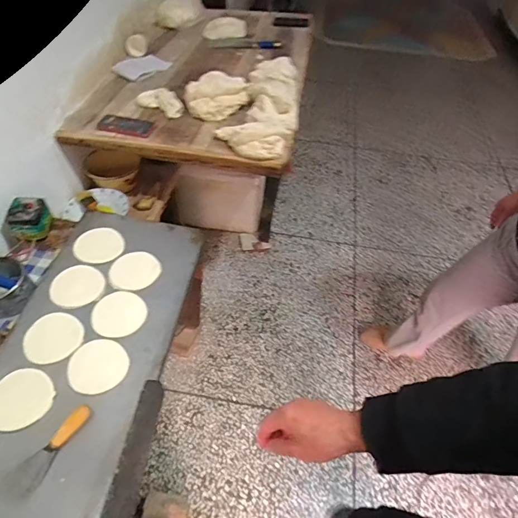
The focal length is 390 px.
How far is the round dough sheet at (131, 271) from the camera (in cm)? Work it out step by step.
Edges: (108, 272), (161, 272)
Actual size ≈ 13.4 cm
Size in pixels = 161 − 108 = 53 px
Distance = focal length × actual size ÷ size in pixels = 390 × 13.4 ÷ 53 = 98.6 cm
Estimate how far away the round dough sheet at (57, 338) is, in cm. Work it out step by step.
Edges: (23, 338), (83, 338)
Actual size ≈ 13.0 cm
Size in pixels = 83 − 23 = 60 px
Distance = focal length × actual size ÷ size in pixels = 390 × 13.0 ÷ 60 = 84.5 cm
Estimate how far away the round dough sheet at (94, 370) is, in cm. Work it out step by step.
Edges: (67, 367), (129, 367)
Actual size ≈ 13.2 cm
Size in pixels = 129 − 67 = 62 px
Distance = focal length × actual size ÷ size in pixels = 390 × 13.2 ÷ 62 = 83.0 cm
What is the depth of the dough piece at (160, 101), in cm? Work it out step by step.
Edges: (140, 93), (184, 111)
Actual size ≈ 15.5 cm
Size in pixels = √((184 − 140)² + (111 − 93)²) = 48 px
Distance = focal length × actual size ÷ size in pixels = 390 × 15.5 ÷ 48 = 125.9 cm
